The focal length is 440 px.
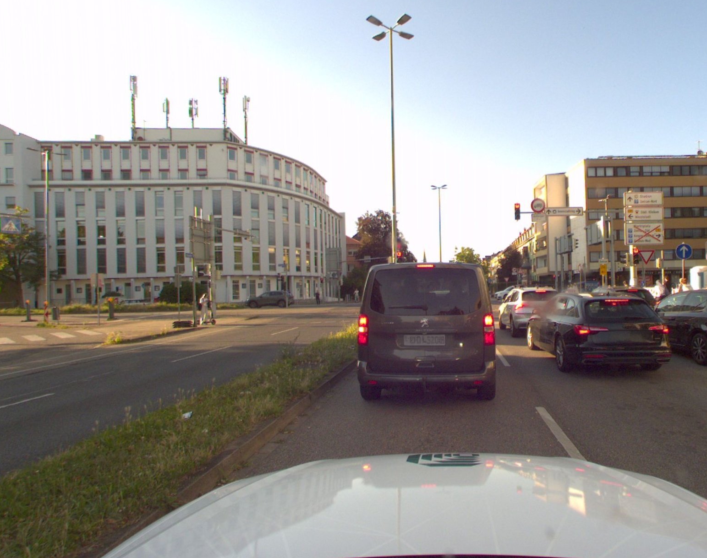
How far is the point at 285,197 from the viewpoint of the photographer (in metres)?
67.3

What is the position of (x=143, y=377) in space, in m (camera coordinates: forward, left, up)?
(9.15, 3.77, -1.83)

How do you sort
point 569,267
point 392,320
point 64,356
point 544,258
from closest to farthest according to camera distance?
point 392,320 < point 64,356 < point 569,267 < point 544,258

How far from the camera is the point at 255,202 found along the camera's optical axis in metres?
64.1

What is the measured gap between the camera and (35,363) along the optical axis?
43.5ft

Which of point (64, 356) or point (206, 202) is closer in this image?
point (64, 356)

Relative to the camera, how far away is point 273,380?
22.8 ft

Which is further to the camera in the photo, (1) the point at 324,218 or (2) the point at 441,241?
(1) the point at 324,218

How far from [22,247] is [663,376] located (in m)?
66.9

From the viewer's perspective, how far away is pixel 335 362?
27.0 ft

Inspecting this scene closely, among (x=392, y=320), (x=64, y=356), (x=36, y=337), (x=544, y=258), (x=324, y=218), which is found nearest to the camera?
(x=392, y=320)

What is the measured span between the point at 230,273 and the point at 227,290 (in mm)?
2181

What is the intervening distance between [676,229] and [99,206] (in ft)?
247

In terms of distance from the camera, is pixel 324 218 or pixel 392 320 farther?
pixel 324 218

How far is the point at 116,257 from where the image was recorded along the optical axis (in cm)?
6336

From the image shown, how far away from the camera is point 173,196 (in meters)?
63.0

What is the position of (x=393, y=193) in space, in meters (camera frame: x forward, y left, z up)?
(21.54, -2.12, 4.05)

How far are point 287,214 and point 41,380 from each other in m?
59.0

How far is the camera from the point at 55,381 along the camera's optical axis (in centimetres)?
978

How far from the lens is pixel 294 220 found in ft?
225

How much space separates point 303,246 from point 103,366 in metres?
59.0

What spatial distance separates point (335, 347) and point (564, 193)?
62.5m

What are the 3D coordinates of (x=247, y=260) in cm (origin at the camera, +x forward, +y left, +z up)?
(6306, 1337, 241)
